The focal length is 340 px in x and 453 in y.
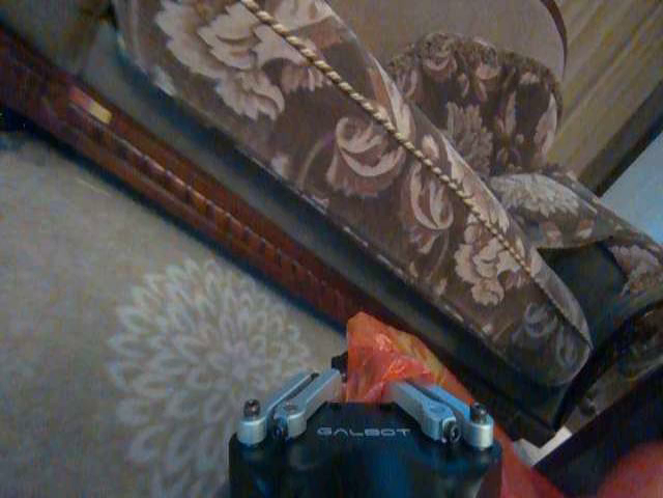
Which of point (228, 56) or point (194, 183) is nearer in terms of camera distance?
point (228, 56)

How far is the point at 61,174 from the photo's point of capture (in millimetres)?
621

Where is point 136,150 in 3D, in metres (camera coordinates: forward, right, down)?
(0.591, -0.354, -0.137)

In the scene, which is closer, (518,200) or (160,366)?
(160,366)

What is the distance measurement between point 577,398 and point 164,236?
1.412 m

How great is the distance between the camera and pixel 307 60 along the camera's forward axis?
518 millimetres

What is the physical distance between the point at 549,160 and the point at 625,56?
4.885 ft

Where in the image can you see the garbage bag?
(374,356)

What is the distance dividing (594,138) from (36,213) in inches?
127.18

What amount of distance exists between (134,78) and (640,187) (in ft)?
10.773

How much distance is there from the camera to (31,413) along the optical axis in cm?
40.6

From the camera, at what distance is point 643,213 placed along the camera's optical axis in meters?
2.442

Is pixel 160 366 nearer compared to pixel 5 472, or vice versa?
pixel 5 472

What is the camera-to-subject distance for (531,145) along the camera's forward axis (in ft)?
4.670

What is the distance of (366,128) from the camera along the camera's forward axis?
0.577 m

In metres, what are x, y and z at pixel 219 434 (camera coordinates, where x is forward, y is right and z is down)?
(0.554, -0.194, 0.222)

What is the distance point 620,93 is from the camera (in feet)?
7.927

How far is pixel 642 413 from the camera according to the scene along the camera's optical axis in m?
0.537
